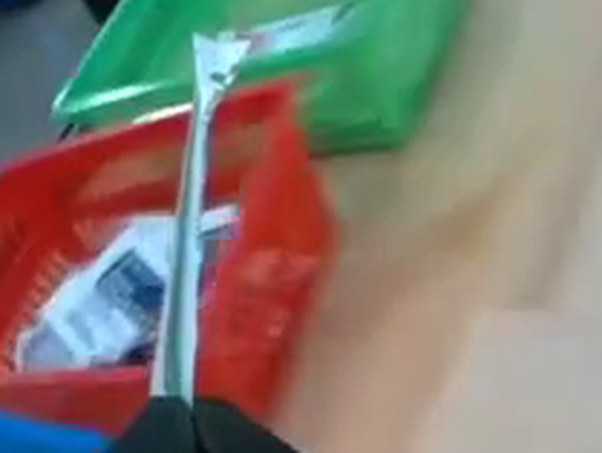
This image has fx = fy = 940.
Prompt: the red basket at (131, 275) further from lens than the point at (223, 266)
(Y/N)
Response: Y

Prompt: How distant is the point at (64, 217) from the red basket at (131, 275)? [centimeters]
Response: It's about 6.2 centimeters.

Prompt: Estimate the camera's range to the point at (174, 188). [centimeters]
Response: Approximately 35.6 centimeters.

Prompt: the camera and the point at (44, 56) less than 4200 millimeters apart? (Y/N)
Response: Y

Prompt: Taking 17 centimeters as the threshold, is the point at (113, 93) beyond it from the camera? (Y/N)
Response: Y

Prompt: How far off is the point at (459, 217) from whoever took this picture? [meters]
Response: Its depth is about 0.310 meters.

